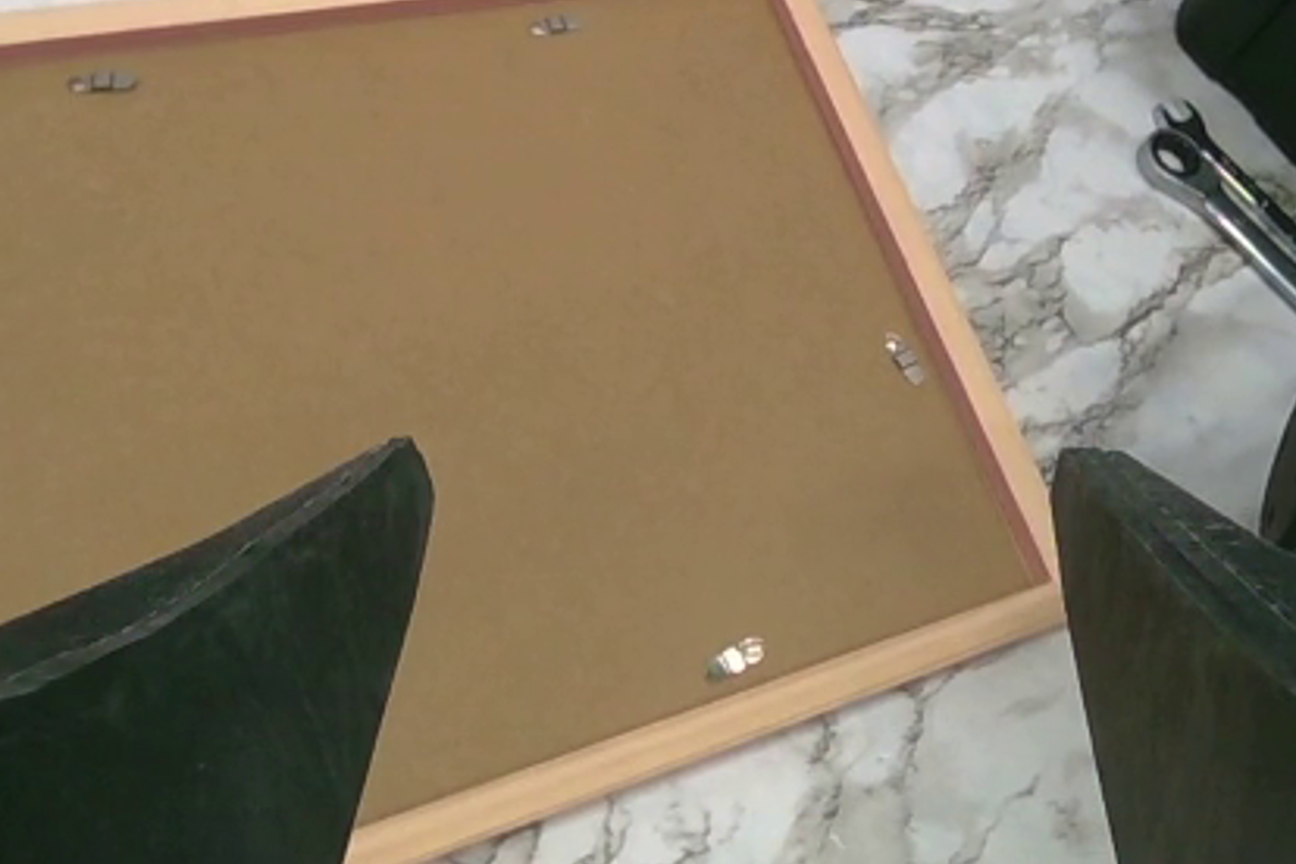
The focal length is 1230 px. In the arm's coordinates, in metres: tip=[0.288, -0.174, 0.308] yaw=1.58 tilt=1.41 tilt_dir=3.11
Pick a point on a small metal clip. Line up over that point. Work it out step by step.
Small metal clip: at (740, 655)
Spot straight below the gripper: (535, 833)
Offset right in the picture ≈ 0.063 m
Offset up in the picture ≈ 0.058 m
Picture right, in the arm's axes = (cos(yaw), sin(yaw)) = (cos(1.58), sin(1.58)) = (-0.009, 1.000)
Picture up, in the arm's axes = (-sin(yaw), cos(yaw)) = (-1.000, -0.009)
Move = offset right × picture right + offset up × picture up = 0.063 × (-0.009, 1.000) + 0.058 × (-1.000, -0.009) = (-0.059, 0.062) m
Target = tip + move = (0.288, -0.174) + (-0.059, 0.062) = (0.229, -0.112) m
Distance to move = √((-0.059)² + 0.062²) = 0.086 m
Lined up before the move (within 0.02 m)? 0.086 ≥ 0.02, so no
